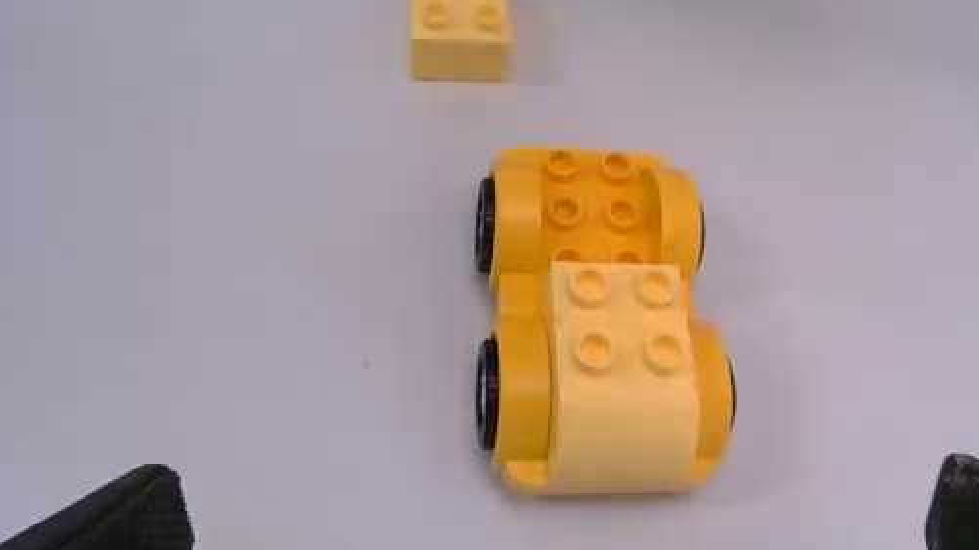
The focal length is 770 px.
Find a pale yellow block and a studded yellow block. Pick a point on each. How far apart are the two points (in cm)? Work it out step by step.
Pale yellow block: at (624, 380), depth ~ 16.8 cm
Studded yellow block: at (459, 0), depth ~ 24.8 cm
Offset in the image plane ~ 11.5 cm
Depth offset = 24.8 - 16.8 = 8.0 cm
Distance = sqrt(offset in the image plane**2 + depth offset**2) = sqrt(11.5**2 + 8.0**2) = 14.0 cm
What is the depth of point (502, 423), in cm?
16.9
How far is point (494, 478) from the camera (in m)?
0.191
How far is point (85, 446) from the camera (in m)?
0.179
